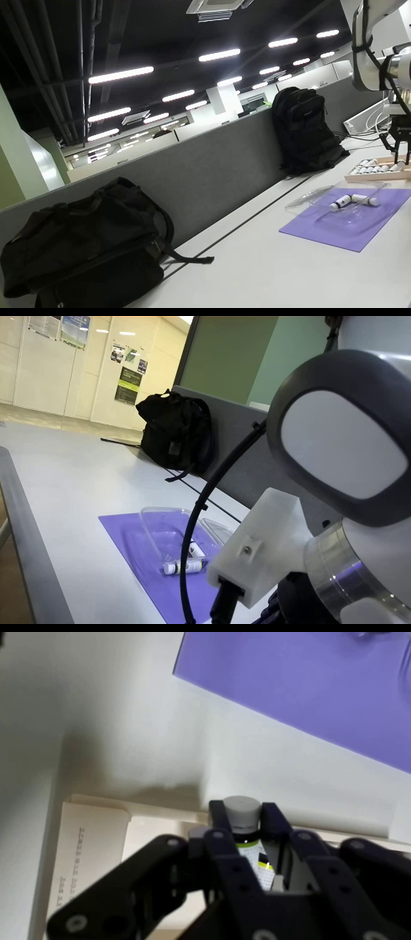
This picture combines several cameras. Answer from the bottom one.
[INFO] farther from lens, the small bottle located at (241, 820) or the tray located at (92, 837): the tray
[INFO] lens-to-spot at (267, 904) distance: 3.2 inches
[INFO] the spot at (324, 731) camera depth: 10.1 inches
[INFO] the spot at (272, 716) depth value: 9.3 inches
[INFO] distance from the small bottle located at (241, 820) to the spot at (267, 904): 3.0 inches
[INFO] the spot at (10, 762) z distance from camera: 6.9 inches
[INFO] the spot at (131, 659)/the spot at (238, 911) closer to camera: the spot at (238, 911)
